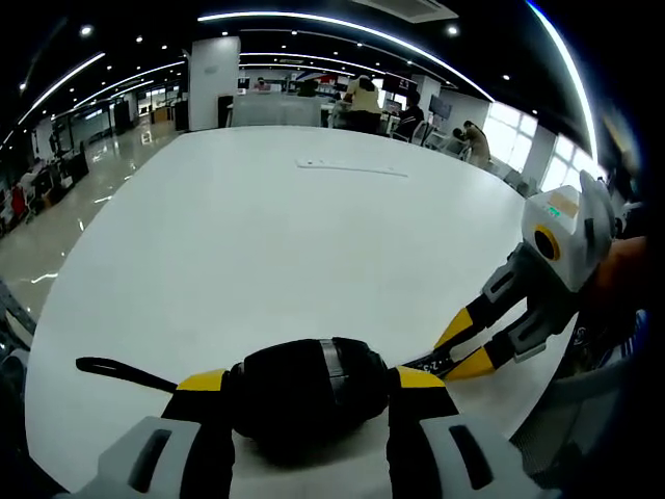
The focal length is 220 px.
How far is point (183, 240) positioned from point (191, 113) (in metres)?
5.923

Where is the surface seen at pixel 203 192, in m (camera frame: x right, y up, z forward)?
(-0.207, 0.125, 0.337)

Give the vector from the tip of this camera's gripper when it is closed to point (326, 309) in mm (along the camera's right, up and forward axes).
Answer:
(3, 15, 90)

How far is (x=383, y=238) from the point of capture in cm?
30.4

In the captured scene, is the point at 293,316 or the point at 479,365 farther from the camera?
the point at 293,316

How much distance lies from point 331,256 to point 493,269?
0.951 feet

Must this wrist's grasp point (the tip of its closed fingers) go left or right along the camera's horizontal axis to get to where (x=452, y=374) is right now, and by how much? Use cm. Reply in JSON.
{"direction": "right", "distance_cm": 11.1}

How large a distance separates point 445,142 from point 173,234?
4.080 m

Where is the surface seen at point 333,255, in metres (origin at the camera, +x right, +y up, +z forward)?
(0.015, 0.010, 0.262)

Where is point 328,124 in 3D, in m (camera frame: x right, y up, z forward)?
(0.138, 2.236, 3.041)

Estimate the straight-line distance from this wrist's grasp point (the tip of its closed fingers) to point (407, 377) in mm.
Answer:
47

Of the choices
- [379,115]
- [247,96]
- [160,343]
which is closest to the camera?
[160,343]

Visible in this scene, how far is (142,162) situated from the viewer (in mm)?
2709

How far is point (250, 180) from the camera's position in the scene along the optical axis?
0.387 m

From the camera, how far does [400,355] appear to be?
0.178 meters

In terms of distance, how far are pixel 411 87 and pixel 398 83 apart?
0.264 m

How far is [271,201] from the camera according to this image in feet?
1.104

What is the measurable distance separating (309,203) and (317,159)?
243 millimetres

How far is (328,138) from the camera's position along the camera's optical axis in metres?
0.742

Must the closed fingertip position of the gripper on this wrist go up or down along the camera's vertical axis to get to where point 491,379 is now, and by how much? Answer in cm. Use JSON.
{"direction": "down", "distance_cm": 6.6}

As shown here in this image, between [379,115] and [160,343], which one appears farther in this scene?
[379,115]

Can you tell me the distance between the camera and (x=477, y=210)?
19.14 inches

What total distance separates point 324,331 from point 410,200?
356 millimetres

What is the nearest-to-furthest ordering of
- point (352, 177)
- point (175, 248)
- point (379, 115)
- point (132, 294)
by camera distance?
point (132, 294)
point (175, 248)
point (352, 177)
point (379, 115)

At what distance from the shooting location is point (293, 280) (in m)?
0.226

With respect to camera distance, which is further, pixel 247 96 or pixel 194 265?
pixel 247 96

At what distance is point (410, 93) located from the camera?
278.3 centimetres
